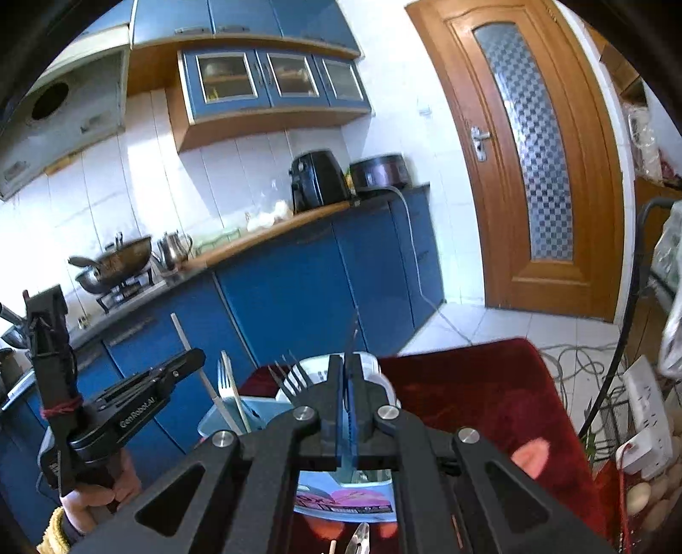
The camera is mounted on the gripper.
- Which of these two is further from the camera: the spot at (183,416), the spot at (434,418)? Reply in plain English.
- It's the spot at (183,416).
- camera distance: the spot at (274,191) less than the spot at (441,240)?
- yes
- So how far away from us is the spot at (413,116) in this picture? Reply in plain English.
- 1189 millimetres, roughly.
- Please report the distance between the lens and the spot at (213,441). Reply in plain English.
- 64 millimetres from the camera.
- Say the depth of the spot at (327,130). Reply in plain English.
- Approximately 1475 millimetres.
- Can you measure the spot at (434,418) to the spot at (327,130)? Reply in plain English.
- Looks like 1728 millimetres.
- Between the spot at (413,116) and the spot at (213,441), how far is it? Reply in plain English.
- Around 1612 millimetres.
